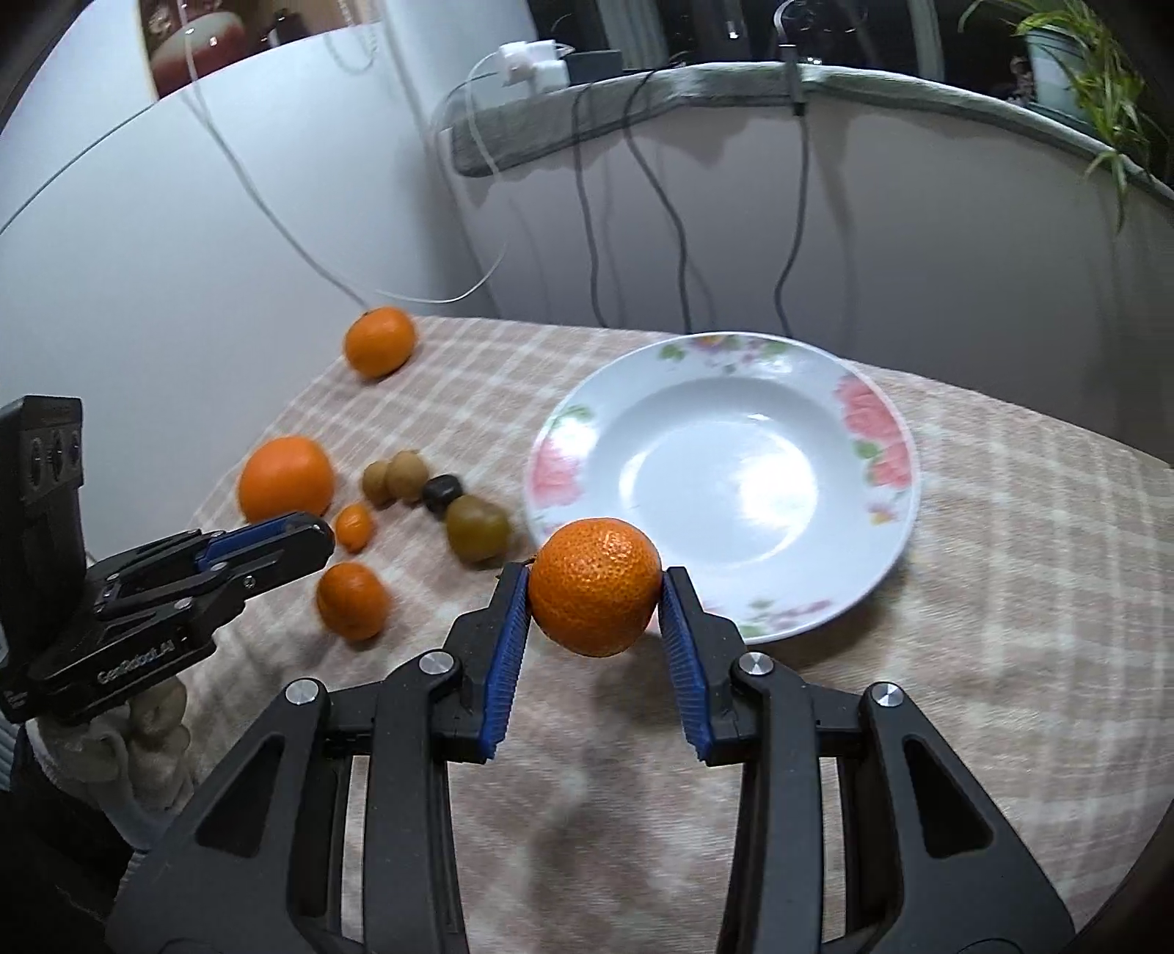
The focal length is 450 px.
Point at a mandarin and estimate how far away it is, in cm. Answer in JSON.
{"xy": [594, 585], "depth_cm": 10.4}
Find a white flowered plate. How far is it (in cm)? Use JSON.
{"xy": [891, 470], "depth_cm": 16.6}
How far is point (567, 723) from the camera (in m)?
0.156
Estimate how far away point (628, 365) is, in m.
0.251
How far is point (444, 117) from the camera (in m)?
0.449
